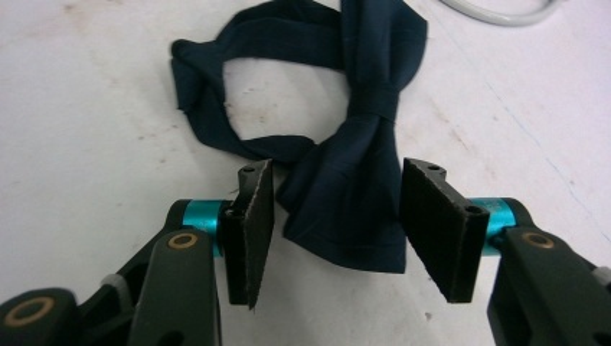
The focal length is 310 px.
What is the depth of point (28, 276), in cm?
9.3
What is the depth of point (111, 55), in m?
0.12
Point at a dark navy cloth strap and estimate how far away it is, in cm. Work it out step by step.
Pixel: (337, 192)
Edges: (187, 117), (394, 136)
Apparent span = √((394 - 187)² + (136 - 117)²) = 208 px
True span ≈ 7.6 cm
Distance from the camera = focal length · true span / apparent span = 310 · 7.6 / 208 = 11.3 cm
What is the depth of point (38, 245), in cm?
9.6
